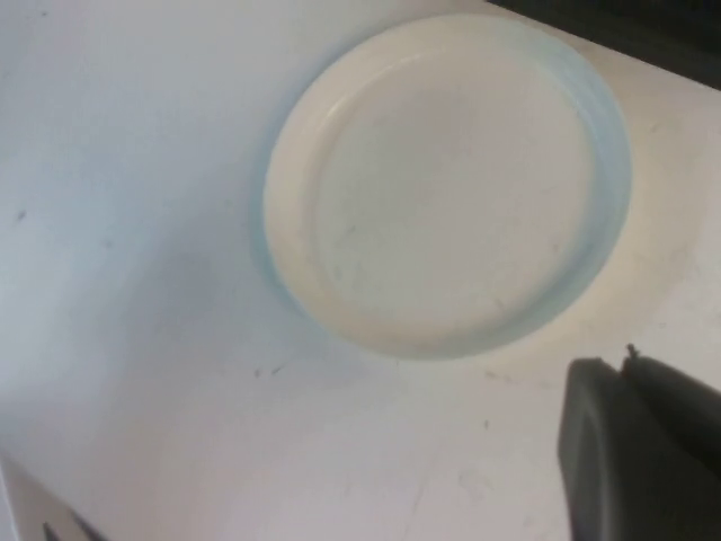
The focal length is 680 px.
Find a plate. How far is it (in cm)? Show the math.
Location: (448, 179)
Endpoints: (266, 186), (630, 186)
Apparent span = 630 - 266 = 364 px
Real span ~ 19.1 cm
Depth = focal length * real span / apparent span = 680 * 19.1 / 364 = 35.7 cm
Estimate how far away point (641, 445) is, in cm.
8.4
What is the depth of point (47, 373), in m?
0.431
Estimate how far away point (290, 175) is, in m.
0.388
